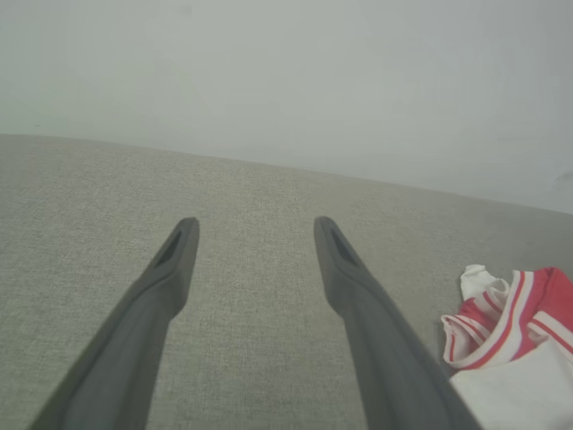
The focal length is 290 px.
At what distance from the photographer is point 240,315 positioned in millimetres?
197

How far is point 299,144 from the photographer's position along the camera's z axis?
56.1 centimetres

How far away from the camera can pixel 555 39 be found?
0.493m

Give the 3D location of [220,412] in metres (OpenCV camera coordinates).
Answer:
(-0.035, 0.104, 0.152)

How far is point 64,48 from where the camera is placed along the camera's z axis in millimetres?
424

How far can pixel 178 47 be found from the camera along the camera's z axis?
1.451 ft

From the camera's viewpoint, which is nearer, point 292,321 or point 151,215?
point 292,321

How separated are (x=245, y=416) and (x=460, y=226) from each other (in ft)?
1.083

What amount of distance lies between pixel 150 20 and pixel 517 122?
0.693 meters

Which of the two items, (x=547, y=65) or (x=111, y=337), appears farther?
(x=547, y=65)

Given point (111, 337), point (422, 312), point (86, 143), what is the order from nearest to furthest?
point (111, 337)
point (422, 312)
point (86, 143)

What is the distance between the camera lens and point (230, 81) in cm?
48.1

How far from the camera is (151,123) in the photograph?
50.9 cm

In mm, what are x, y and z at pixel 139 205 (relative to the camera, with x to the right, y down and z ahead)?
(-139, -9, 265)

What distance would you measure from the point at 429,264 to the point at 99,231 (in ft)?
0.976

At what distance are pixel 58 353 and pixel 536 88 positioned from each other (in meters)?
0.776

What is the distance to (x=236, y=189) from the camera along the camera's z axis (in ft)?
1.076

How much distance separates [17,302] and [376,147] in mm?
573

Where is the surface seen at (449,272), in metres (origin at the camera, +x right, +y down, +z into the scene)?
(0.153, 0.054, 0.285)

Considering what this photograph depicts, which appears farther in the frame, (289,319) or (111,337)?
(289,319)

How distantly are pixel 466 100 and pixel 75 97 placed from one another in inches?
27.72

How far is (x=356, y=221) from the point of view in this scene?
319mm

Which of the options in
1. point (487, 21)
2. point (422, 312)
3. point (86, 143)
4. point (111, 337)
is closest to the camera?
point (111, 337)
